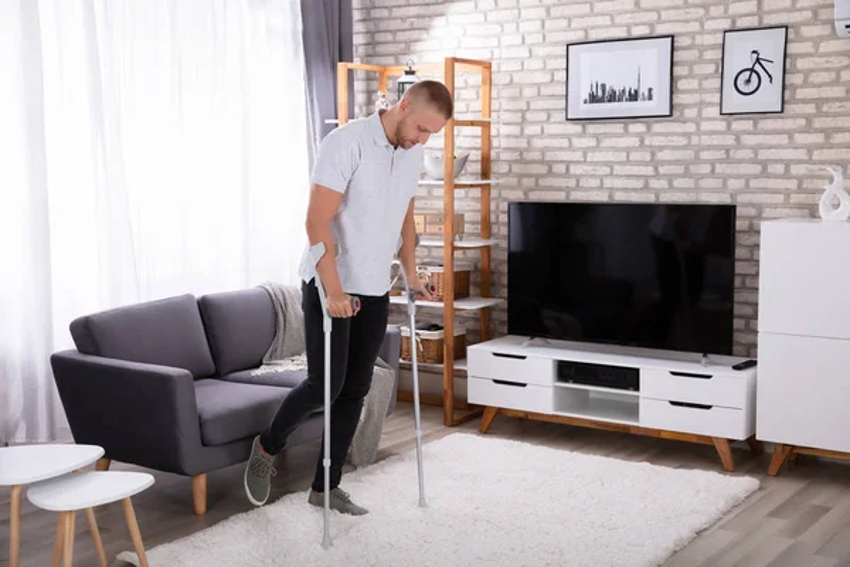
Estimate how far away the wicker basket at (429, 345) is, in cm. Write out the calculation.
Opposite edges: (400, 346), (466, 345)
True size ≈ 36.0 cm
Apparent size = √((466 - 400)² + (346 - 345)²) = 66 px
Focal length ≈ 1040 px
Distance from the camera = focal length · true size / apparent size = 1040 · 36.0 / 66 = 567.3 cm
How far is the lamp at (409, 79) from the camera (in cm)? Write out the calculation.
Opposite edges: (410, 59), (399, 99)
True size ≈ 22.5 cm
Apparent size = √((410 - 399)² + (99 - 59)²) = 41 px
Distance from the camera = focal length · true size / apparent size = 1040 · 22.5 / 41 = 570.7 cm
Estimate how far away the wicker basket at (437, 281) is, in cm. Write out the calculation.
Opposite edges: (418, 274), (471, 274)
True size ≈ 28.5 cm
Apparent size = 471 - 418 = 53 px
Distance from the camera = focal length · true size / apparent size = 1040 · 28.5 / 53 = 559.2 cm
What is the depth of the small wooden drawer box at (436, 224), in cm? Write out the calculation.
Opposite edges: (415, 222), (464, 225)
True size ≈ 26.7 cm
Apparent size = √((464 - 415)² + (225 - 222)²) = 49 px
Distance from the camera = focal length · true size / apparent size = 1040 · 26.7 / 49 = 566.7 cm
